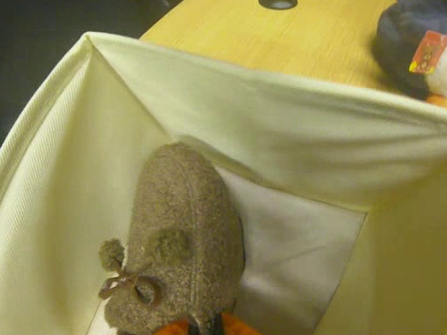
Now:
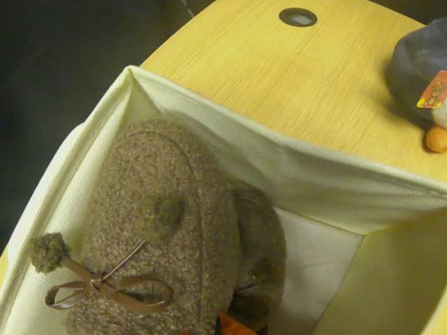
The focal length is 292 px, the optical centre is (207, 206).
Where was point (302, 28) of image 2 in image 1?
[283, 11]
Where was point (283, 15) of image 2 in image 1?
[263, 1]
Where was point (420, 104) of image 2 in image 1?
[412, 68]
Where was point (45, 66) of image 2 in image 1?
[28, 71]
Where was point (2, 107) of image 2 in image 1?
out of view
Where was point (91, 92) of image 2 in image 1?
hidden
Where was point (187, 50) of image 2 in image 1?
[166, 40]
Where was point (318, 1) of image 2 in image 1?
out of view
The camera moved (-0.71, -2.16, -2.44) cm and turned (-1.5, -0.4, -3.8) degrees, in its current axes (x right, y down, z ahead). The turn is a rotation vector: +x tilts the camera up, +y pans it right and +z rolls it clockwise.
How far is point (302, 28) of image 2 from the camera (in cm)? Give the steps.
Same point in image 1: (283, 11)
Lens distortion: too large to triangulate
Estimated depth ≈ 32.6 cm
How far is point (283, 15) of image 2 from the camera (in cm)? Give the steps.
Same point in image 1: (263, 1)
Lens distortion: too large to triangulate
Estimated depth ≈ 34.0 cm
